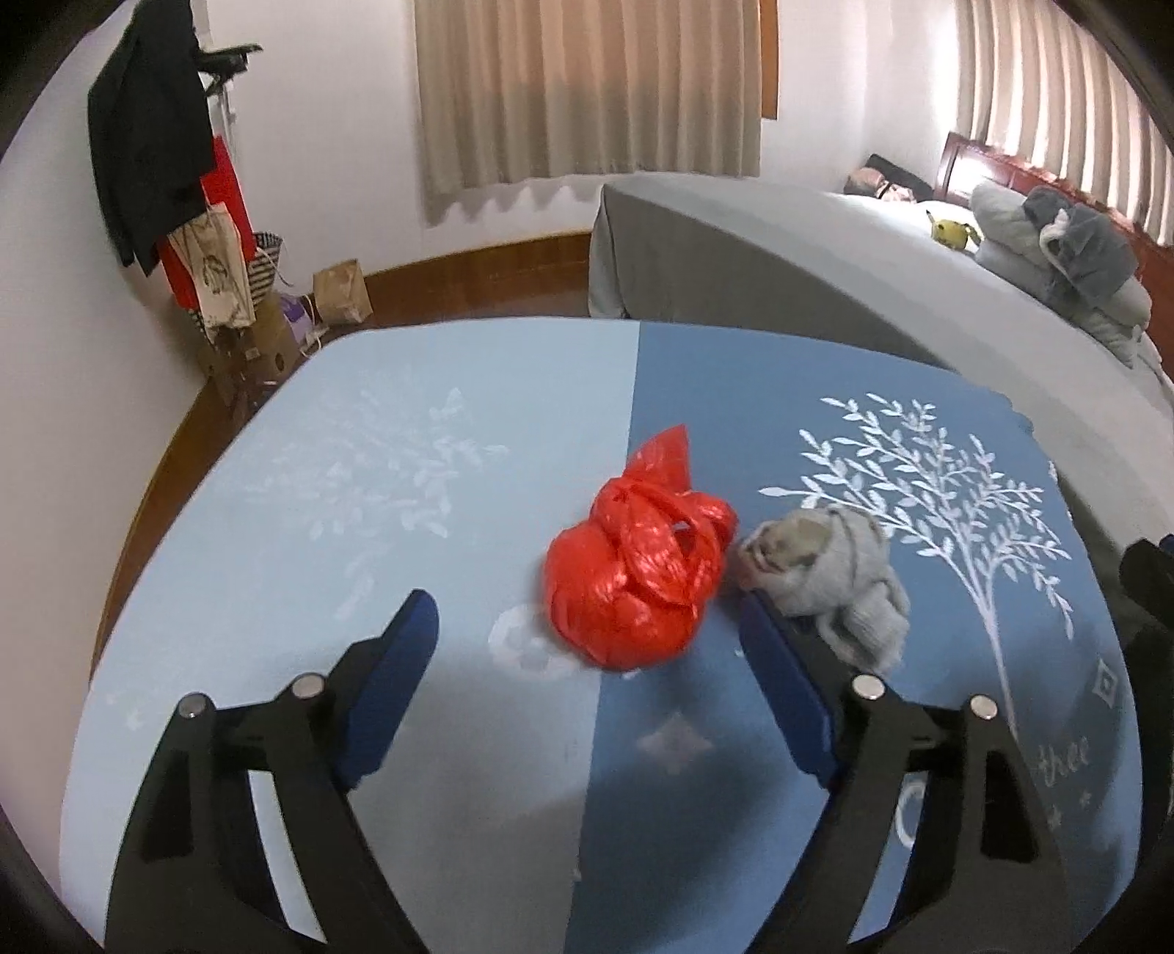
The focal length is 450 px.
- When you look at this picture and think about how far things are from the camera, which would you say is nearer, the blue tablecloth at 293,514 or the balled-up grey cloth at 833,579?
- the balled-up grey cloth
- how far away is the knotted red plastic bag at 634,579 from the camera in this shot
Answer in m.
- 0.127 meters
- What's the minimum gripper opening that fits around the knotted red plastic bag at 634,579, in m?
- 0.068 meters
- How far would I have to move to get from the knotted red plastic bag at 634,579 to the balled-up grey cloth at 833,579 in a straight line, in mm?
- 64 millimeters
